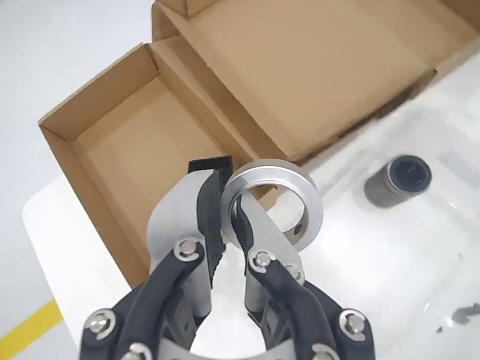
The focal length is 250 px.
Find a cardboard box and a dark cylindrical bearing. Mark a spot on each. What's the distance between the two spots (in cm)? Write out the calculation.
Cardboard box: pixel (326, 33), depth ~ 35.1 cm
Dark cylindrical bearing: pixel (403, 178), depth ~ 28.1 cm
Gap in the image plane ~ 22.0 cm
Depth gap = 35.1 - 28.1 = 7.0 cm
Distance = sqrt(gap in the image plane**2 + depth gap**2) = sqrt(22.0**2 + 7.0**2) = 23.1 cm
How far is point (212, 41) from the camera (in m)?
0.383
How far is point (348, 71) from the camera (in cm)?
33.3
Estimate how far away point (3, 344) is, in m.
0.984
